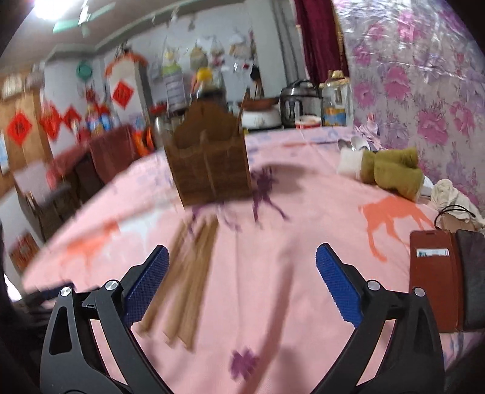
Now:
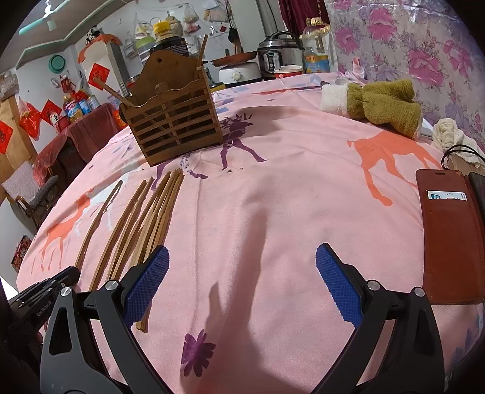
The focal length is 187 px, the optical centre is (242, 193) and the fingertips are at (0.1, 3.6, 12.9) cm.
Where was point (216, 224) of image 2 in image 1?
[254, 271]
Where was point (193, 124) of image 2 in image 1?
[229, 177]
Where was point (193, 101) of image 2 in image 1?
[232, 157]
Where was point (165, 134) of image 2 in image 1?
[203, 182]
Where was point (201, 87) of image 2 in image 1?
[240, 146]
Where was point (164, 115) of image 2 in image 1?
[204, 164]
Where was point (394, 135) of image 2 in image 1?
[397, 199]
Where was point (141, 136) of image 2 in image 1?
[180, 179]
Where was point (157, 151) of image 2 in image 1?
[193, 195]
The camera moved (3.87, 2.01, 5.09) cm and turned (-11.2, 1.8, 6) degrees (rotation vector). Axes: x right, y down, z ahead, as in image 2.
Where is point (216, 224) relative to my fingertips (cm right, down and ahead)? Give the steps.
Match in image 1: (254, 271)
Lens distortion: small
With the camera's turn undone = (254, 271) rotated by (11.2, -1.8, -6) degrees = (253, 230)
Parallax in x = 253 - 216 = 37 px
Pixels from centre = 253 - 242 = 11 px
Depth = (focal length × move right - pixels from centre × move ahead) / parallax = (187 × 3.87 - 11 × 5.09) / 37 = (723.69 - 55.99) / 37 = 667.7 / 37 = 18.0 cm
Right of the camera = (x - centre x) × depth / focal length = (216 - 242) × 18.0 / 187 = -2.5 cm
Down from the camera = (y - centre y) × depth / focal length = (224 - 193) × 18.0 / 187 = 3.0 cm
Offset = (right, down, depth) - fingertips = (-2.5, 3.0, 18.0) - (0.1, 3.6, 12.9) = (-2.6, -0.6, 5.1) cm
Would closing now pinch that exact spot? no
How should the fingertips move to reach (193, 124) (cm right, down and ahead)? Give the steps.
Match in image 1: (229, 177)
Lens distortion: too large to triangulate
Estimated depth ≈ 27.9 cm
Right of the camera ≈ -7.9 cm
Down from the camera ≈ -11.2 cm
Offset = (right, down, depth) - fingertips = (-7.9, -11.2, 27.9) - (0.1, 3.6, 12.9) = (-8.0, -14.8, 15.0) cm
Would closing now pinch that exact spot? no
